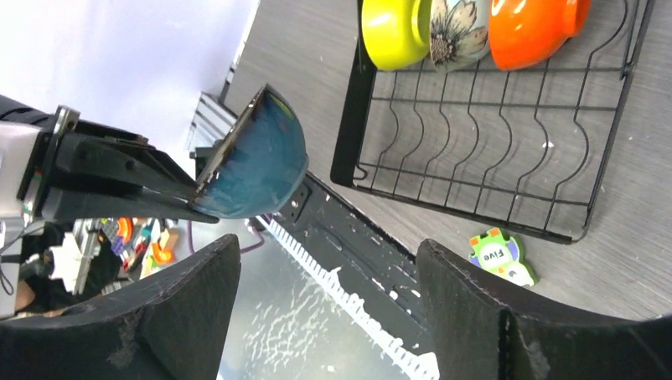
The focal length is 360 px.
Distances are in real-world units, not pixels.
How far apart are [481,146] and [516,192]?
0.068 metres

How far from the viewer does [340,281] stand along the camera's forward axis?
54.4cm

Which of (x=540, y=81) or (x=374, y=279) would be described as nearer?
(x=540, y=81)

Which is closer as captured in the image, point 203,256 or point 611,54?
point 203,256

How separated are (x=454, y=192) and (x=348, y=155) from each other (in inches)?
5.72

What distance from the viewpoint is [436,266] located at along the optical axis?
11.7 cm

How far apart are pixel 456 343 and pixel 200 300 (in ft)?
0.237

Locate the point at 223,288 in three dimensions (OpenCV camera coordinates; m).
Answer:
(-0.038, 0.034, 0.123)

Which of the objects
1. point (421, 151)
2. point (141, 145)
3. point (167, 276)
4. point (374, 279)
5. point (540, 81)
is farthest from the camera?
point (374, 279)

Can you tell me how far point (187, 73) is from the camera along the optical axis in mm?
766

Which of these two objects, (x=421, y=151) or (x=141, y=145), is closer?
(x=141, y=145)

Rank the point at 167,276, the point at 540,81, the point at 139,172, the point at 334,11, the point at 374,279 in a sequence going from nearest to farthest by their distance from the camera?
the point at 167,276 → the point at 139,172 → the point at 540,81 → the point at 374,279 → the point at 334,11

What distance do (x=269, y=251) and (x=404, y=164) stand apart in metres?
0.303

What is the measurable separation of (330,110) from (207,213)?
337mm

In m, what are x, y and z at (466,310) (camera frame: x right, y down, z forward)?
(0.033, 0.031, 0.092)

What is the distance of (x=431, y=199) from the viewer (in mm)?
461

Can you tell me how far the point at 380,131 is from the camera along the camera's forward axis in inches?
20.09

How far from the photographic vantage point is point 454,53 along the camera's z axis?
0.361m

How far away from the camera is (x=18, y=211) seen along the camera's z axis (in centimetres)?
23.1

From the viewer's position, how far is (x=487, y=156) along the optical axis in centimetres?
41.8

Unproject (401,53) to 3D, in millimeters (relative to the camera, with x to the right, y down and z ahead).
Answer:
(74, -152, 408)

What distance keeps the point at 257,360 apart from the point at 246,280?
14.6cm

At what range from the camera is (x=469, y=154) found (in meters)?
0.424
